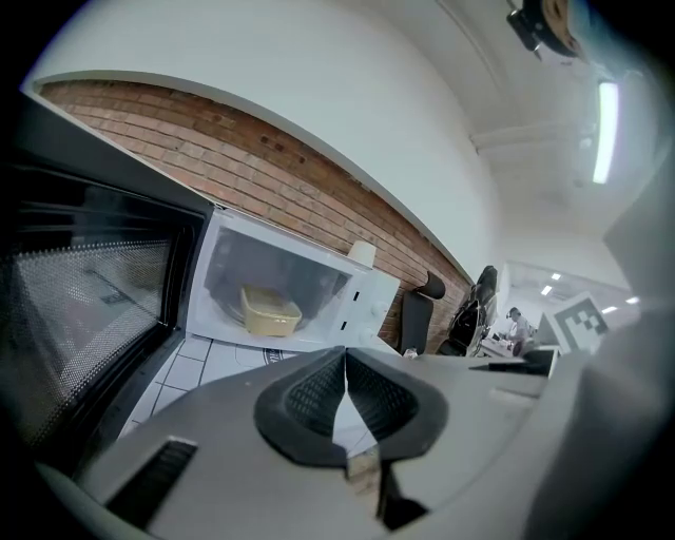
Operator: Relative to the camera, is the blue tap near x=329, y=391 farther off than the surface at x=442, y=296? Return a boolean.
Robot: blue tap not found
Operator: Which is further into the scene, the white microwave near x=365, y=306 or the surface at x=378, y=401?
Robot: white microwave near x=365, y=306
